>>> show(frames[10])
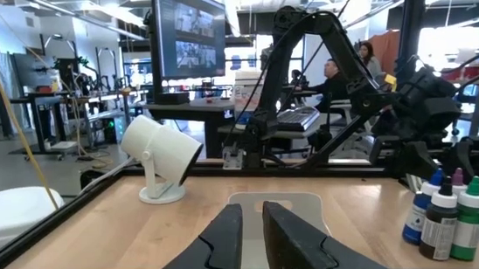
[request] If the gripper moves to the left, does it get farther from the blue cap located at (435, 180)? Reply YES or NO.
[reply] YES
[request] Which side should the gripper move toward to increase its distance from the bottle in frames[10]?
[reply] left
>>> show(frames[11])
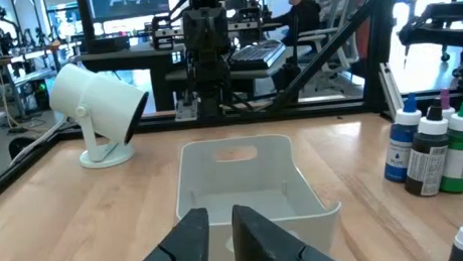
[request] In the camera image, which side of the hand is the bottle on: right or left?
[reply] right
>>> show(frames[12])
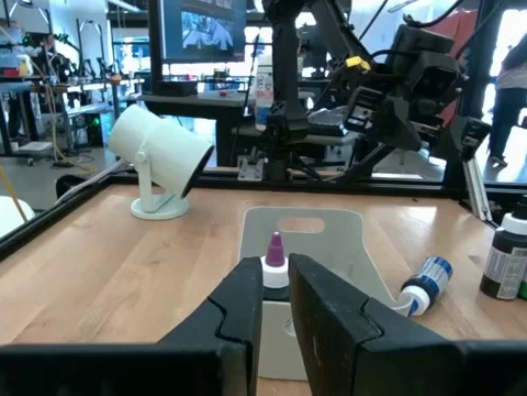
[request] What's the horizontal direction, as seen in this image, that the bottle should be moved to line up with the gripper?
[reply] left
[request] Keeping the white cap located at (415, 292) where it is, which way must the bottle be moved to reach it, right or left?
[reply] left
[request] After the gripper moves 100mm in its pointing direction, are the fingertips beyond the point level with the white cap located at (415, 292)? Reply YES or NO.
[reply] NO
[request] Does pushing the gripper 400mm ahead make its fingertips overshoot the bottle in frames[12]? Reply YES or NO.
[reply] YES
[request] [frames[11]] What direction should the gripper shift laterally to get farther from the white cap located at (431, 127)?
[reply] left
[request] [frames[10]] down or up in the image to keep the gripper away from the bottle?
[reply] up
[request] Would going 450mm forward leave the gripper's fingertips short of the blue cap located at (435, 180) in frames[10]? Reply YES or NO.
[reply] NO
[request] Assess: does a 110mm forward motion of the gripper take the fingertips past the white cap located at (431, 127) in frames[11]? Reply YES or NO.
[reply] NO
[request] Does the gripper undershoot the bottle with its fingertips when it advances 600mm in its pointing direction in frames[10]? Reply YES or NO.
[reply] NO
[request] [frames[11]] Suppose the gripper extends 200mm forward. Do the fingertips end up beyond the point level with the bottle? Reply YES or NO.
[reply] NO
